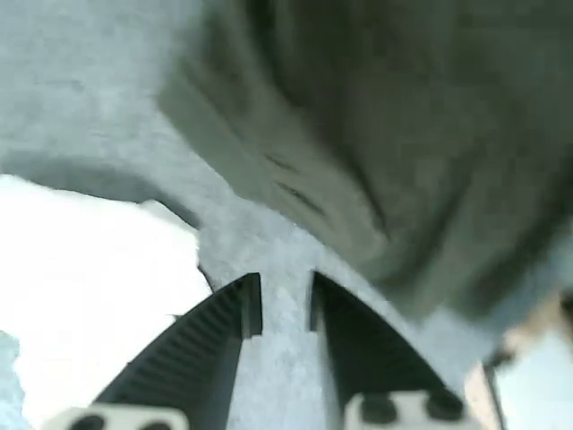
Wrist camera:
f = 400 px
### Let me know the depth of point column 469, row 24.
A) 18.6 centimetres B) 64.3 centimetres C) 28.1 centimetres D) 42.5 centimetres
A)

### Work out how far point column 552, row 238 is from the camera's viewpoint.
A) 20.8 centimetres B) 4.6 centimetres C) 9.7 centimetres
A)

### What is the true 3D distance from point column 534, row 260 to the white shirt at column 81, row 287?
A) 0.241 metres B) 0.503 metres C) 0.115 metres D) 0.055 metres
A)

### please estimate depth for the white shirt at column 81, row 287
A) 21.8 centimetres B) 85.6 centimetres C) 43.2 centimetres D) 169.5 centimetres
A)

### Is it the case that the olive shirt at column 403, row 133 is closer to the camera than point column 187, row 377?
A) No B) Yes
A)

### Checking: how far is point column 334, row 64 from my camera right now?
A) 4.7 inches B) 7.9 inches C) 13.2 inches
B)

